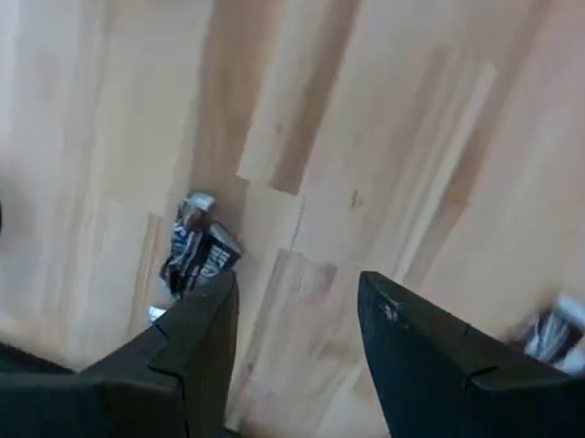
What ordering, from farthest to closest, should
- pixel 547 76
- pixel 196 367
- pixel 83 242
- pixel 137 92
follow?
1. pixel 83 242
2. pixel 137 92
3. pixel 547 76
4. pixel 196 367

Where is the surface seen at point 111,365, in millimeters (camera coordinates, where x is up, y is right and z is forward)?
(-21, -26, 60)

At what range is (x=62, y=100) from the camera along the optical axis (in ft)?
0.962

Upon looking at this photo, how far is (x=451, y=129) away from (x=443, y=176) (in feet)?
0.097

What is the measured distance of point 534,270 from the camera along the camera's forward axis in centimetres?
28.5

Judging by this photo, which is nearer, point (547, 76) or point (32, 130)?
point (547, 76)

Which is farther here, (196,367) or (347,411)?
(347,411)

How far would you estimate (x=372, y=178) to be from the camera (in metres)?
0.282

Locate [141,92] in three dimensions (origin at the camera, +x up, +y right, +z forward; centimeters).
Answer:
(8.6, -10.3, 28.4)

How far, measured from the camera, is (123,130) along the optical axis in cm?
29.4

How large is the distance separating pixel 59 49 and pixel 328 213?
217 mm

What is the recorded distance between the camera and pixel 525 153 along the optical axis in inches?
10.43

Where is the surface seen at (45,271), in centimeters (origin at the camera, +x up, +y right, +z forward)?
(-4.4, -20.5, 33.9)

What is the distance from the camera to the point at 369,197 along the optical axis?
286mm

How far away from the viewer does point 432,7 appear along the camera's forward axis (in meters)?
0.248

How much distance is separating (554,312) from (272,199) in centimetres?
20.0

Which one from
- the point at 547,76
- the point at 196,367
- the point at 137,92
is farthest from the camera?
the point at 137,92

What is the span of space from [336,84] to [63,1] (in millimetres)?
190

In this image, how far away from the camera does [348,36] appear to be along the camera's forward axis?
258 mm

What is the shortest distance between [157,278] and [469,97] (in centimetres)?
25.0

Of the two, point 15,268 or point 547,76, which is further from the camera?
point 15,268

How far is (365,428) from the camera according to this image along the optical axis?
341mm

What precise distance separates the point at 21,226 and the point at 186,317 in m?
0.323
